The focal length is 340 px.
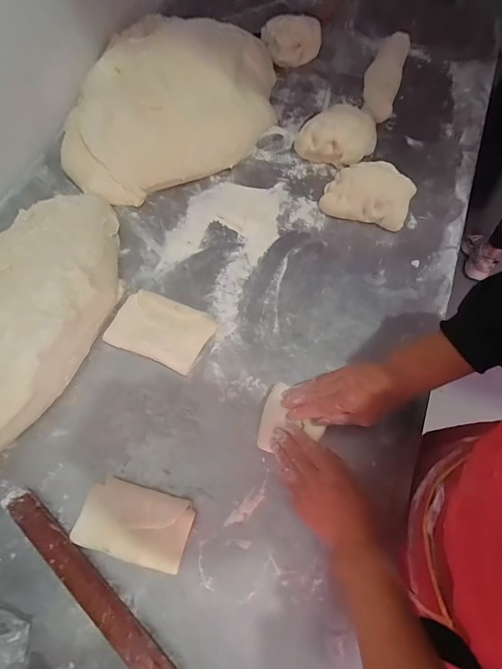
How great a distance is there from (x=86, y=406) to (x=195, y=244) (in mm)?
311

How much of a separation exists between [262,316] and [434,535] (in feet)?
1.171

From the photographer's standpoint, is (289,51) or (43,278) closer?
(43,278)

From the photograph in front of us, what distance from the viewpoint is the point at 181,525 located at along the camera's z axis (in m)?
0.415

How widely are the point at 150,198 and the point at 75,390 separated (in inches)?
14.34

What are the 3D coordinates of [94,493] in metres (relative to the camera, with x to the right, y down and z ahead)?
(-0.200, 0.204, 0.434)

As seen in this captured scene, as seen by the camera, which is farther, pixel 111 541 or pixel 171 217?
pixel 171 217

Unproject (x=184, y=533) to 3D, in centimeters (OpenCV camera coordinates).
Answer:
(-8.1, 24.4, 41.4)

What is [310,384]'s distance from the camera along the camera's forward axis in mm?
443

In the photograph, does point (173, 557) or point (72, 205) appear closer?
point (173, 557)

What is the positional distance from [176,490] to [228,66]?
72.1cm

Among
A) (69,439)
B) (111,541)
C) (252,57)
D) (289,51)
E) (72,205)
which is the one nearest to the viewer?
(111,541)

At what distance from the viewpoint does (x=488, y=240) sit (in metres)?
1.402

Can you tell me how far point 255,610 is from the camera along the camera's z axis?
39.8 cm

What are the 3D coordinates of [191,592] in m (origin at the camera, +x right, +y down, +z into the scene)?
(-0.072, 0.312, 0.405)

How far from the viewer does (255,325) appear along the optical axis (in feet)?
1.777

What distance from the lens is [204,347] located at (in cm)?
52.1

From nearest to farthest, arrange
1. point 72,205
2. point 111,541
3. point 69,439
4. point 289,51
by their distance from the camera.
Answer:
point 111,541 < point 69,439 < point 72,205 < point 289,51

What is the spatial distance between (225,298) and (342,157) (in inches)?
14.11

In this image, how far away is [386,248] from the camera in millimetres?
593

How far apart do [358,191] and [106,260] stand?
43.1 cm

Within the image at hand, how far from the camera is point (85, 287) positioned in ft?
1.624

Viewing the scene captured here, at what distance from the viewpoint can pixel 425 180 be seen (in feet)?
2.167
